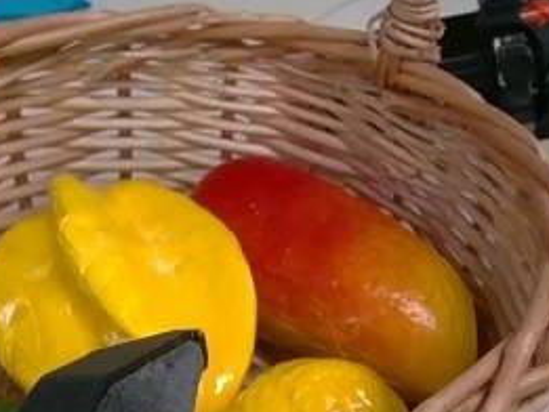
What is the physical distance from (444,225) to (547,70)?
8.7cm

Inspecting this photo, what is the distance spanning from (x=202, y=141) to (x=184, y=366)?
19.8 centimetres

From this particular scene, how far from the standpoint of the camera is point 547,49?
0.303m

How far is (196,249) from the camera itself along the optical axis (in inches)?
9.72

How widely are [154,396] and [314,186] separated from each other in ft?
0.620

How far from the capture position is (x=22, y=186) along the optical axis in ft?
0.908

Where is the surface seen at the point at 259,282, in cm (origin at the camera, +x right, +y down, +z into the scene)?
(-0.4, 2.3, 25.5)

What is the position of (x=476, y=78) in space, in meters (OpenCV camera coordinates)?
(0.076, -0.048, 0.315)

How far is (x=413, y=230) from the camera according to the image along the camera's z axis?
0.273m

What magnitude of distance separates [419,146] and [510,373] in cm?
12.6

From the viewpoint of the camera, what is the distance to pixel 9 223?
27.7 cm

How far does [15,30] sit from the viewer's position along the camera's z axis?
25.6cm

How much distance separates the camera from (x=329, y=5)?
1.910 feet

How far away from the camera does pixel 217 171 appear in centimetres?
29.1

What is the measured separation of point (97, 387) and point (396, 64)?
190 mm

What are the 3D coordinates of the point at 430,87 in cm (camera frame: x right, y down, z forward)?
(4.6, -3.5, 24.6)

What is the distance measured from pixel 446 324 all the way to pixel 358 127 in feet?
0.249

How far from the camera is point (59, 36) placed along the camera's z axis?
0.852 feet

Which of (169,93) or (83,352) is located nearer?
(83,352)
